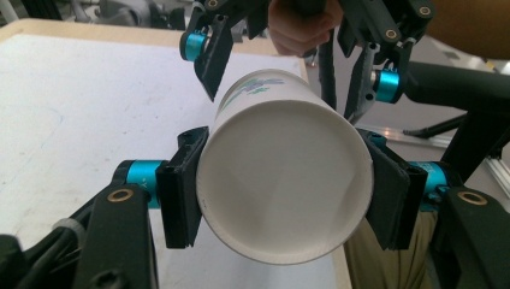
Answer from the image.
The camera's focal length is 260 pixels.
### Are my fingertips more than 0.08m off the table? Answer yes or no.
yes

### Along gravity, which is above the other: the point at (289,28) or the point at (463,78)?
the point at (289,28)

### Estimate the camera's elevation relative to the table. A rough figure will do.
0.22m

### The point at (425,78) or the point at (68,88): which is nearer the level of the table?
the point at (68,88)

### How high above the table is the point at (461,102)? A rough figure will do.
0.05m

